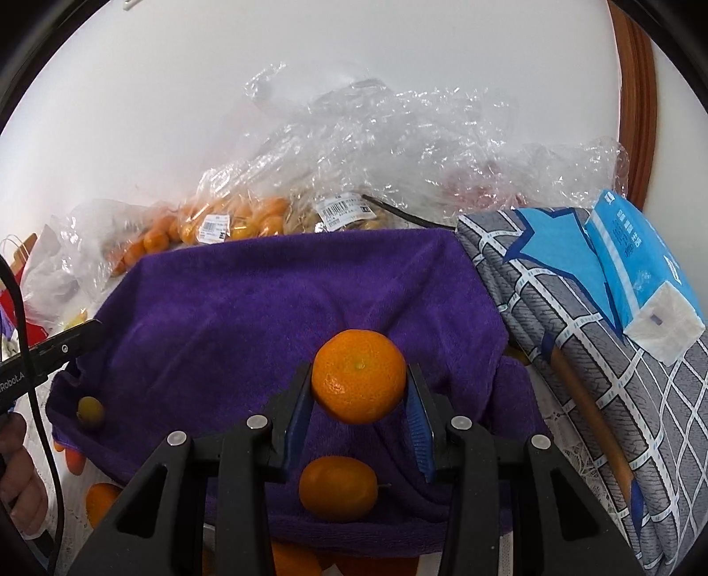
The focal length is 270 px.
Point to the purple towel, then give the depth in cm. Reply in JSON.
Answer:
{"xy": [266, 310], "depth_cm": 20.2}

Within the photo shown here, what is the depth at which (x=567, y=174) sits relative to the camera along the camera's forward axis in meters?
0.275

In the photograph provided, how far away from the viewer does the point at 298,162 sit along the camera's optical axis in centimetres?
29.5

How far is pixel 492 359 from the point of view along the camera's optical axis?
0.122 metres

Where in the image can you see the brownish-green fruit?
(90, 412)

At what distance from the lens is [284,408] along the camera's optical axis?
0.084 metres

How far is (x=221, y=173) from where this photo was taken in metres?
0.309

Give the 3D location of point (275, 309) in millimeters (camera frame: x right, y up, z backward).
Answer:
(-64, -6, -202)

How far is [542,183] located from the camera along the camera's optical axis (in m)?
0.275

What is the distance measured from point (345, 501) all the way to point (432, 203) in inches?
10.10

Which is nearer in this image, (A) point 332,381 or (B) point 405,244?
(A) point 332,381

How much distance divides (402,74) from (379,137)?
0.104 m

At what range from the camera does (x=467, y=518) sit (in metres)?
0.042

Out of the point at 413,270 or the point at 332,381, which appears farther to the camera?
the point at 413,270

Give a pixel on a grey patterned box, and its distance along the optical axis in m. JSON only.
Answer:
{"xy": [588, 355], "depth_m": 0.101}

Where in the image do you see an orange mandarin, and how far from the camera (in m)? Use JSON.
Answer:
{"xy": [357, 382], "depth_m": 0.098}

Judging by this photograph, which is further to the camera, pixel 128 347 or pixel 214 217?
pixel 214 217

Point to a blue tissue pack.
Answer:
(637, 266)

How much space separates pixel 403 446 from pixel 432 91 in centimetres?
38.1

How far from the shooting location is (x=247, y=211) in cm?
28.0

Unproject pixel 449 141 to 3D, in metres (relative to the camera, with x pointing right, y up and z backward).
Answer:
(0.110, 0.194, -0.277)

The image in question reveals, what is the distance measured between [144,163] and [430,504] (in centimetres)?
56.1
